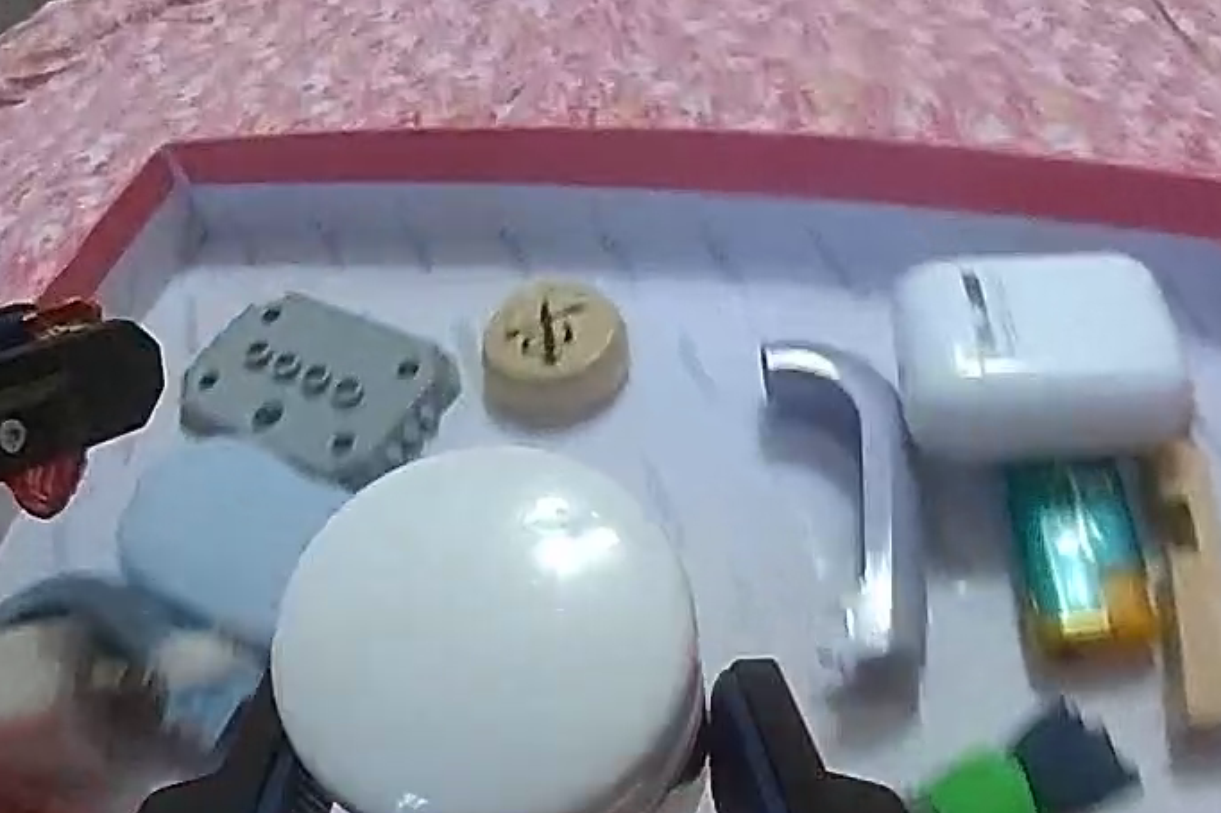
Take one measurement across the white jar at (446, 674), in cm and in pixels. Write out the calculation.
Physical size ~ 4.0 cm
Edges: (273, 674), (700, 674)
Size in pixels = 700 - 273 = 427 px
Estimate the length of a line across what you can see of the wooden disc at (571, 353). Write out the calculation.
Physical size ~ 3.2 cm
Edges: (478, 353), (631, 353)
Size in pixels = 631 - 478 = 153 px
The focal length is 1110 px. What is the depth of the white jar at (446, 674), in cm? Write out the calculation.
Distance from the camera = focal length * physical size / size in pixels = 1110 * 4.0 / 427 = 10.4 cm
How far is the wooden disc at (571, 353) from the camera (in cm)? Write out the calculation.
Distance from the camera = focal length * physical size / size in pixels = 1110 * 3.2 / 153 = 23.2 cm
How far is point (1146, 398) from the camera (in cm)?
17.2
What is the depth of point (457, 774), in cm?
9.3
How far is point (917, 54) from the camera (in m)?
0.343
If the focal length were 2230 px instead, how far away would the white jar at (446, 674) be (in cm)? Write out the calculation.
Distance from the camera = focal length * physical size / size in pixels = 2230 * 4.0 / 427 = 20.9 cm
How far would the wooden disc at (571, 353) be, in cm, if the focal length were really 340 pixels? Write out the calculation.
Distance from the camera = focal length * physical size / size in pixels = 340 * 3.2 / 153 = 7.1 cm
